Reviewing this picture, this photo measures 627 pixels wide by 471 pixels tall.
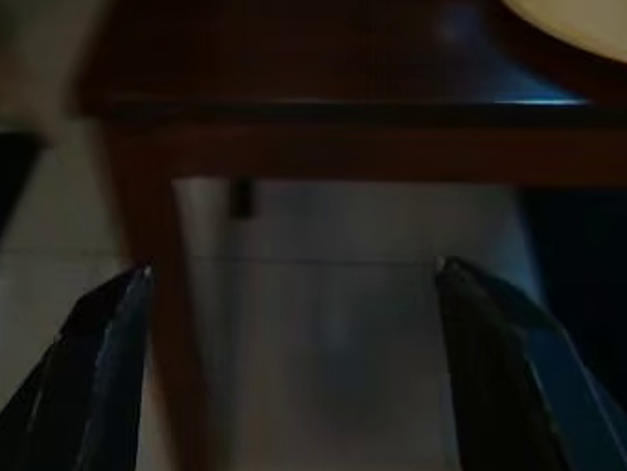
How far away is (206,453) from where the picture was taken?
69.8 centimetres

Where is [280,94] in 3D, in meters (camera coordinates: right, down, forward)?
(-0.020, -0.081, 0.430)

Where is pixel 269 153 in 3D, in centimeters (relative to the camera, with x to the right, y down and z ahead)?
(-2.7, -4.9, 45.0)

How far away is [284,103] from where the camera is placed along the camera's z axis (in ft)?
1.402

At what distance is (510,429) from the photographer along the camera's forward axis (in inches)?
3.33

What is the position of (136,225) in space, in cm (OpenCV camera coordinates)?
(-11.8, -0.7, 49.5)

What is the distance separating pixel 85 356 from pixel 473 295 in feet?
0.161

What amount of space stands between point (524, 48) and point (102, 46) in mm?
266

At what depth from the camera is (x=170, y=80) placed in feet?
1.447

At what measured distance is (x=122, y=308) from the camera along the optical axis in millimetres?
94

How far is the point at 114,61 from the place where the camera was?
458 mm

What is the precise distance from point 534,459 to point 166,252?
456 mm

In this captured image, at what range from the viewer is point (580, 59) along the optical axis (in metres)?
0.459

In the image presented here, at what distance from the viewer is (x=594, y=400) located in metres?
0.080

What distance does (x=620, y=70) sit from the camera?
449 mm
